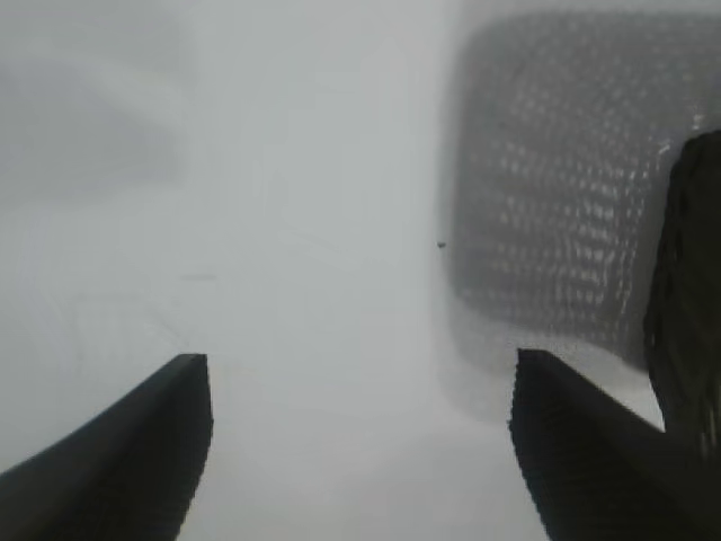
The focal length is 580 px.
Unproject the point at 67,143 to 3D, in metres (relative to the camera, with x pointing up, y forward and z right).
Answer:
(0.052, 0.270, -0.139)

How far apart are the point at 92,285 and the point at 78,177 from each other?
0.053 metres

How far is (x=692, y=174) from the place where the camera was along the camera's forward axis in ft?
0.894

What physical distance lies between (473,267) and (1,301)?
0.770 feet

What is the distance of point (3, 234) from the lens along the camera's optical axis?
0.280 metres

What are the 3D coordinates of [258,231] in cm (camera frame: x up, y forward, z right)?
(1.2, 28.6, -5.3)

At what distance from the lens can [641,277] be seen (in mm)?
300

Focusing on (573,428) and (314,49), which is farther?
(314,49)

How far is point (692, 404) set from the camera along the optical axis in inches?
9.15

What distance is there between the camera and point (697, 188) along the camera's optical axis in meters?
0.265

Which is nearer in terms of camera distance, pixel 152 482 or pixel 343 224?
pixel 152 482

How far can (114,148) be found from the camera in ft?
0.892

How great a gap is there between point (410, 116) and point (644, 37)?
11.2 centimetres

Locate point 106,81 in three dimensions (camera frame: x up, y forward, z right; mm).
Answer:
(78, 264, -118)

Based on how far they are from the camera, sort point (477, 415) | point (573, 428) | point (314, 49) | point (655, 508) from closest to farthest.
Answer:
point (655, 508)
point (573, 428)
point (314, 49)
point (477, 415)

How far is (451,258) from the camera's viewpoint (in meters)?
0.294

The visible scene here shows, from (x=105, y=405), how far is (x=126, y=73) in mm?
168

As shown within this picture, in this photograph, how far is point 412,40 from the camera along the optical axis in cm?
26.4

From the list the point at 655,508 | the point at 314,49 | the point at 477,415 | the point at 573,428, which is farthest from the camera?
the point at 477,415

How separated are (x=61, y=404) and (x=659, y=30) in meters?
0.345

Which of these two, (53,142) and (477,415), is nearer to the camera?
(53,142)

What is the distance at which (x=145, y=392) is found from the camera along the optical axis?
0.323 ft

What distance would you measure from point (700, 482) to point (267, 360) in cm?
25.0
